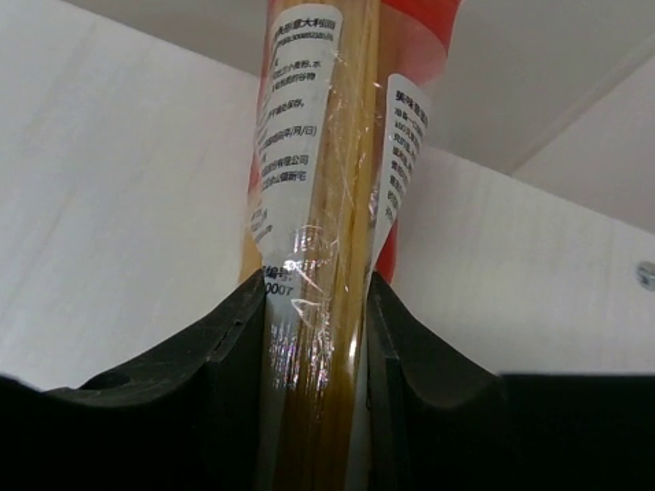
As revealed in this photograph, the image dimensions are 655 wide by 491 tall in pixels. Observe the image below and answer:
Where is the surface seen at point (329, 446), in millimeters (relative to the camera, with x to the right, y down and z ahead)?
(0, 40, 110)

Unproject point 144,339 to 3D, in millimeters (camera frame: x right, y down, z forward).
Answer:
(-58, 30, 174)

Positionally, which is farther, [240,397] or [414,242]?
[414,242]

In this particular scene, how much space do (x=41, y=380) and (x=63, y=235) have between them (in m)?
0.046

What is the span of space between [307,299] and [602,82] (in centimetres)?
35.5

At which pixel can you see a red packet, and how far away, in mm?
(328, 133), 135 mm

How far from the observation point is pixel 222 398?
78mm

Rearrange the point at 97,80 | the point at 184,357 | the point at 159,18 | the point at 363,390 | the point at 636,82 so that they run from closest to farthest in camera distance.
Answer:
the point at 184,357 < the point at 363,390 < the point at 97,80 < the point at 636,82 < the point at 159,18

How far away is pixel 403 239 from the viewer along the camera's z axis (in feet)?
0.671

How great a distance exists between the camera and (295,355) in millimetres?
116

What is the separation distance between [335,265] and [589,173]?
1.160 feet

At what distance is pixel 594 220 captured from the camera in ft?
0.739

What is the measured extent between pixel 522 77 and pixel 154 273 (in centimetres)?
31.5

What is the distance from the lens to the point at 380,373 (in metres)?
0.079

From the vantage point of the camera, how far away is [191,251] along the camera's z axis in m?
0.186

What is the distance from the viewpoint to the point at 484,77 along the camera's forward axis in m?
0.388

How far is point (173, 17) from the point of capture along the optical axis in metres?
0.382

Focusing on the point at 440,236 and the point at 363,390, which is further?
the point at 440,236
